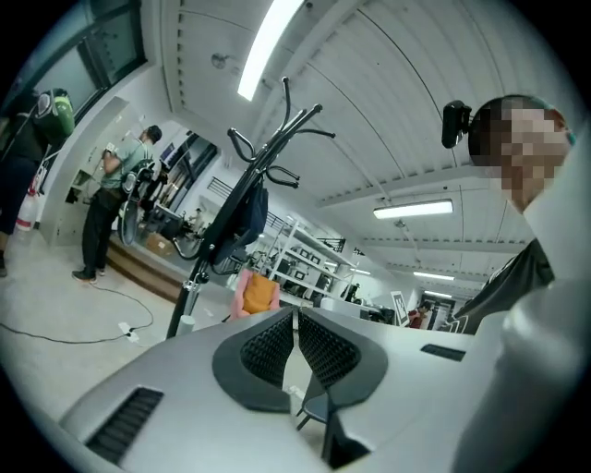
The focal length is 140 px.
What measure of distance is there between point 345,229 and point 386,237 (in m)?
1.119

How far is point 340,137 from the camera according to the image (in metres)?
1.552

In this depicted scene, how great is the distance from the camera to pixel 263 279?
2.018 m

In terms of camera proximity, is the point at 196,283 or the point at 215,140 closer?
the point at 196,283

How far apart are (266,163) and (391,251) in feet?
15.010

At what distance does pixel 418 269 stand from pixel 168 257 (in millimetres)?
6774

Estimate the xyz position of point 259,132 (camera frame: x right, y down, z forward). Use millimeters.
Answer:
(-549, -1621, 1827)

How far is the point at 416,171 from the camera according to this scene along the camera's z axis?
4.528ft

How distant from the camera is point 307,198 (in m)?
3.176

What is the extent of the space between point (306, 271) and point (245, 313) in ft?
4.868

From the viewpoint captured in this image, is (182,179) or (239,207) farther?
(182,179)

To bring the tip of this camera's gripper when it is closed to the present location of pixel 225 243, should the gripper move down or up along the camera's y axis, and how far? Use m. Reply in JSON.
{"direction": "up", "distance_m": 0.037}

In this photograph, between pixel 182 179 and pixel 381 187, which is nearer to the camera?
pixel 381 187

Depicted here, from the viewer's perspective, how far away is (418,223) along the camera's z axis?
2141 mm

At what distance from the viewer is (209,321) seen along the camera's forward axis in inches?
60.29

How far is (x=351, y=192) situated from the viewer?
2459 millimetres

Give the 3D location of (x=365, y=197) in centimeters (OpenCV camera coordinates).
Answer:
(118.2, -67.1, 214.5)

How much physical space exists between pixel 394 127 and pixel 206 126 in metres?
3.144

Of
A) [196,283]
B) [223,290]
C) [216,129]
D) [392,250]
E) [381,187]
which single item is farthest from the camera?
[392,250]

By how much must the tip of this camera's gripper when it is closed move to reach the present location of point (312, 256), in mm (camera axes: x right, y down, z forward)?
(357, 337, 2687)

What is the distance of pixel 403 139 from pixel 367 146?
0.444 metres

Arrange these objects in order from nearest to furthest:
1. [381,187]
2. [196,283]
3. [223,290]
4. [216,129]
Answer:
1. [196,283]
2. [381,187]
3. [216,129]
4. [223,290]

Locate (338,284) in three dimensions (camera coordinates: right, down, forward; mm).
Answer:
(1141, 1223, 3442)

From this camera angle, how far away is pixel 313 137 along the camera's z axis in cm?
173.9

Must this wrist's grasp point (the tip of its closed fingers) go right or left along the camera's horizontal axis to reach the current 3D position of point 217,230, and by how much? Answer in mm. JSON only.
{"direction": "left", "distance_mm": 208}

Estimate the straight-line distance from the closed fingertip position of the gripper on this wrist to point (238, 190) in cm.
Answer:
34.9

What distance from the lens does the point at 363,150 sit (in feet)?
5.132
